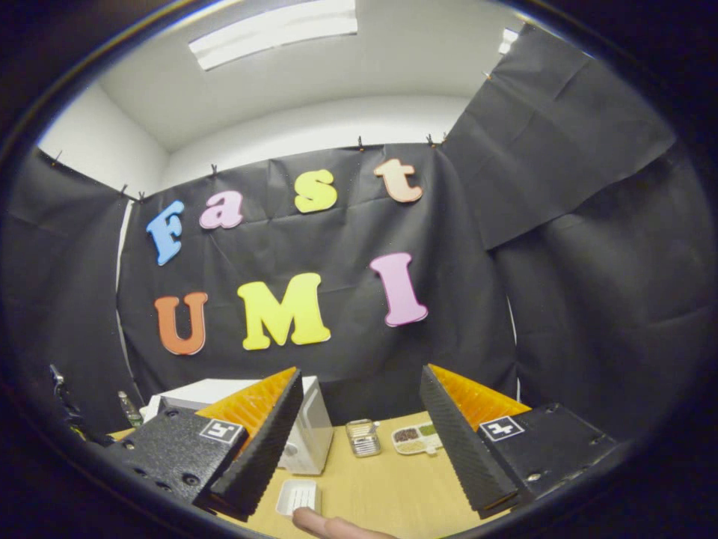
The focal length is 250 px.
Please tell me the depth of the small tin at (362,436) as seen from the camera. 51.9 cm
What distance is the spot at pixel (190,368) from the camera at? 76.7 cm
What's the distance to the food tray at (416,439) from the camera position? 49.5 cm
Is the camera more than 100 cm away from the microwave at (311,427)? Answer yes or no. no
